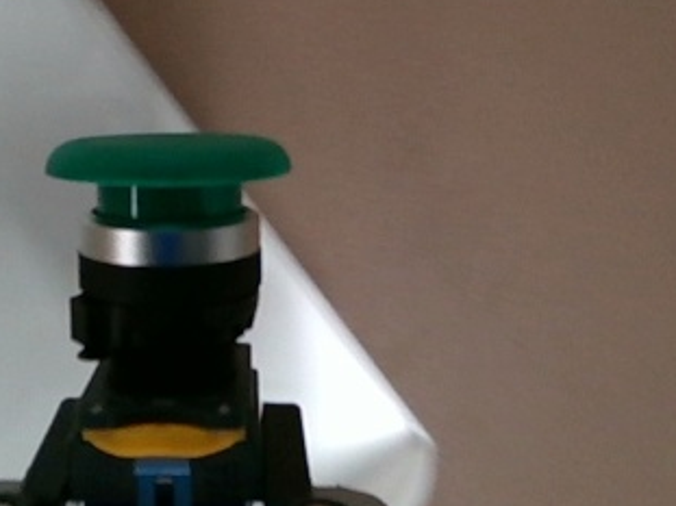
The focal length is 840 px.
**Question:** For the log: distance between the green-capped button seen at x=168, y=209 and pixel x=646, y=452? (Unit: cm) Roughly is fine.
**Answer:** Approx. 26 centimetres.

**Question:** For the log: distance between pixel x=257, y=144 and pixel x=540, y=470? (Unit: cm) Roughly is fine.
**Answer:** Approx. 24 centimetres.

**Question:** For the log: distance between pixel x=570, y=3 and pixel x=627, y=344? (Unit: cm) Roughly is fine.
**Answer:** Approx. 13 centimetres.

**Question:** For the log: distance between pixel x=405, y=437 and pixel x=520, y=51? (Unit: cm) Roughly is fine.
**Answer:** Approx. 15 centimetres.

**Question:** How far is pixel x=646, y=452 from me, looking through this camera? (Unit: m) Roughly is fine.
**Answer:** Approx. 0.34 metres.

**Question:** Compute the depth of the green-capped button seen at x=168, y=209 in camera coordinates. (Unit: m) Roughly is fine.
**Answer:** Approx. 0.13 metres.

